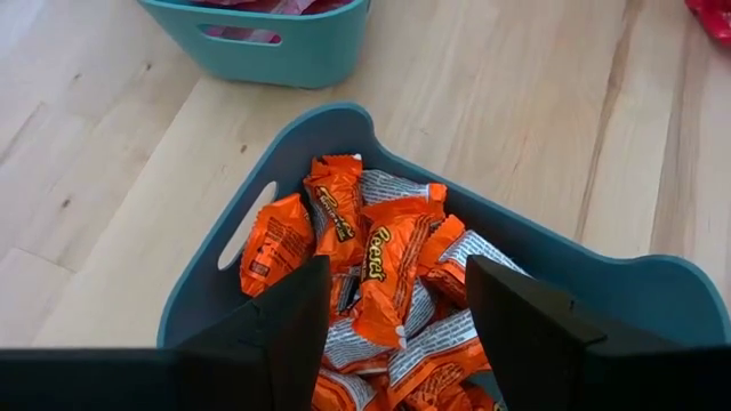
Question: Robot: what's my move to the orange shiny wrapper @ <331, 182> in my own frame, on all axes?
Answer: left 3.0cm, up 0.1cm, forward 9.6cm

Question: Tell me whether the jaws would still fall short of the orange candy packet @ <280, 243> once pushed 9.2cm along their axis. Yes or no?
Answer: no

